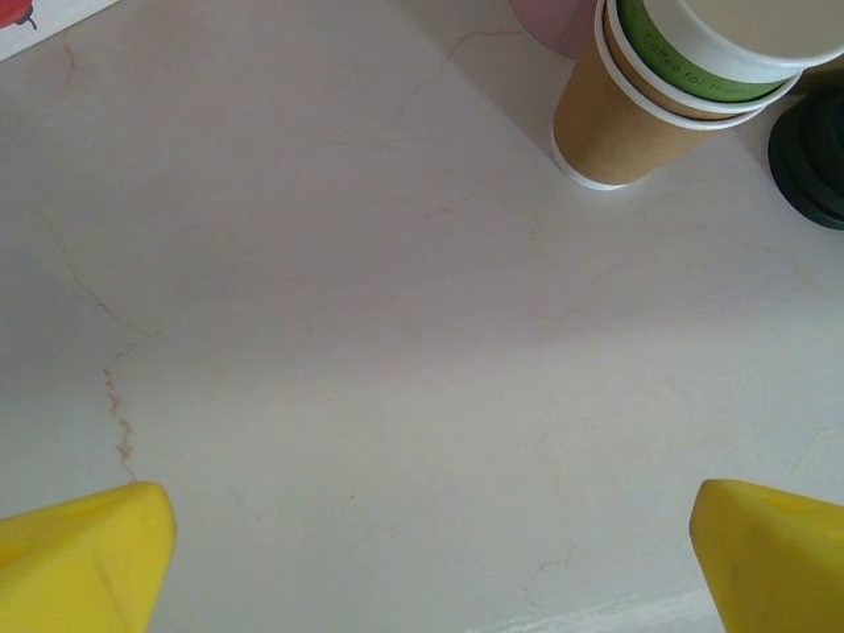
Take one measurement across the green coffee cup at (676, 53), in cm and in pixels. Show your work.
Real span ≈ 5.9 cm
Opposite edges: (621, 22), (754, 98)
Span in pixels = sqrt((754 - 621)^2 + (98 - 22)^2) = 153 px
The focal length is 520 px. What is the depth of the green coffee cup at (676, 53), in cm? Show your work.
Depth = focal length * real span / span in pixels = 520 * 5.9 / 153 = 20.1 cm
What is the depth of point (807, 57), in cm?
17.7
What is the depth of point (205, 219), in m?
0.272
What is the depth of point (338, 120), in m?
0.293
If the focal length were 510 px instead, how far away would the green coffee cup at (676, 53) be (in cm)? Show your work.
Depth = focal length * real span / span in pixels = 510 * 5.9 / 153 = 19.7 cm
